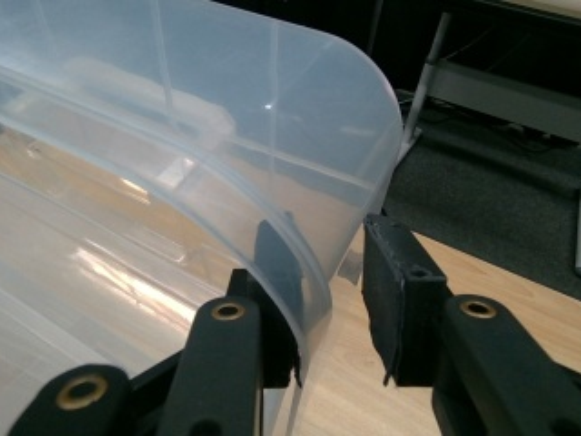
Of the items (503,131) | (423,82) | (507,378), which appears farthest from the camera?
(503,131)

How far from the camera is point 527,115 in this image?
4.847 ft

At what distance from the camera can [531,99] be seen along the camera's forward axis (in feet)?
4.71

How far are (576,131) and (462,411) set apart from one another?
173.7 centimetres

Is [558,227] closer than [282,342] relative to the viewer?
No

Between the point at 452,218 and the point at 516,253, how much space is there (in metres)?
0.24

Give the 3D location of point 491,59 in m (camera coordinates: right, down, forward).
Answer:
(0.832, -0.659, 1.615)

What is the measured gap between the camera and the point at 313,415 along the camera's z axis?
31.6 centimetres

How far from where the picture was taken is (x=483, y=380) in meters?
0.05

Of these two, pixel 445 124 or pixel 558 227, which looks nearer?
pixel 558 227

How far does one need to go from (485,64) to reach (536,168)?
504mm

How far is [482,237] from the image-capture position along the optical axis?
4.556ft

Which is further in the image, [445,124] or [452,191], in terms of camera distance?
[445,124]

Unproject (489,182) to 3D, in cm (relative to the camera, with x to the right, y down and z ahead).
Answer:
(82.0, -14.6, 161.2)

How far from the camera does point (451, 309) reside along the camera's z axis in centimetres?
6.8

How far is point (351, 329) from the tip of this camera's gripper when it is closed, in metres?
0.28

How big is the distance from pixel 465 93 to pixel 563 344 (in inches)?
53.97

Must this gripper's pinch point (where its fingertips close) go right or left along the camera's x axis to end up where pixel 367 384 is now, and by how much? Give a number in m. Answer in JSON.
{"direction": "right", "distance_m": 0.056}

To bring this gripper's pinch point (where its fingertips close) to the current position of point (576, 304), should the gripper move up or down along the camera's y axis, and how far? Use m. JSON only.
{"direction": "down", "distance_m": 0.086}

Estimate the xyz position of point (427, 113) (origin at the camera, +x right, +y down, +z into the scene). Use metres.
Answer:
(0.689, -0.525, 1.971)

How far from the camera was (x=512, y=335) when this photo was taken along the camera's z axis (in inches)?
2.40

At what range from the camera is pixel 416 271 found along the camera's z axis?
76 millimetres

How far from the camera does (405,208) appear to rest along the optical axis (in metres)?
1.47

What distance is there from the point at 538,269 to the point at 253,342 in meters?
1.51

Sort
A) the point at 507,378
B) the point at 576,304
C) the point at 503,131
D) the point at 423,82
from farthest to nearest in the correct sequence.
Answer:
the point at 503,131
the point at 423,82
the point at 576,304
the point at 507,378

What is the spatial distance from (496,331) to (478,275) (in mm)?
413

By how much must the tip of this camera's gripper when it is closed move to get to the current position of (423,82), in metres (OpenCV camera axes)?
(0.511, -0.535, 1.418)
